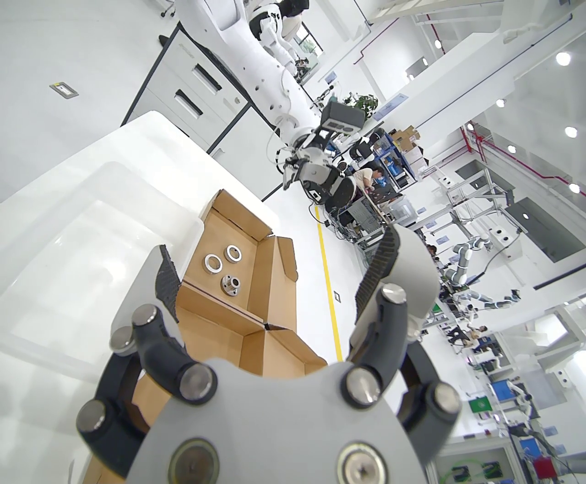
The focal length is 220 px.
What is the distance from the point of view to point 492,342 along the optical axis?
504.5cm

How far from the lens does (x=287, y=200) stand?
10.014 ft

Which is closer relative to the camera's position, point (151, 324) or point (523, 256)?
point (151, 324)

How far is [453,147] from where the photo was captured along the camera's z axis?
6.302 metres

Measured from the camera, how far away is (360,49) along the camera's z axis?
580.9 centimetres

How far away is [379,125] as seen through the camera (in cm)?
429.1

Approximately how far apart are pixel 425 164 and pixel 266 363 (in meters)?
5.451

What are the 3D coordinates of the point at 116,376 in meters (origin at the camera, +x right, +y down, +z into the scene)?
(-0.056, 0.048, 0.072)

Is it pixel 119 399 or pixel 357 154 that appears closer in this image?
pixel 119 399

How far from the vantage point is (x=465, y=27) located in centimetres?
431.9

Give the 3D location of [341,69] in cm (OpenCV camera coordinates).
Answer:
(163.0, -464.1, 607.2)

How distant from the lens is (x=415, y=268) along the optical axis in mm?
83

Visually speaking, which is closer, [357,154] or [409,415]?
[409,415]

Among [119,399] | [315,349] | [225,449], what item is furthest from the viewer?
[315,349]

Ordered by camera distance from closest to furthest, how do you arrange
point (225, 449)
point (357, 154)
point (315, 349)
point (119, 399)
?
point (225, 449)
point (119, 399)
point (315, 349)
point (357, 154)

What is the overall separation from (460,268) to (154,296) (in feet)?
14.568

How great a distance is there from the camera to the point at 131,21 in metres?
2.611

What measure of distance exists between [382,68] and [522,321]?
7432 millimetres

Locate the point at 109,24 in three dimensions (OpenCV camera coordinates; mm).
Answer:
(-1937, -2338, 2236)

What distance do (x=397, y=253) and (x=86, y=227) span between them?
48.0cm

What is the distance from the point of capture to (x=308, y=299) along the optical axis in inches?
85.15

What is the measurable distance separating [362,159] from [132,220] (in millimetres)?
4197

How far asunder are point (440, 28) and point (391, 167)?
14.157ft
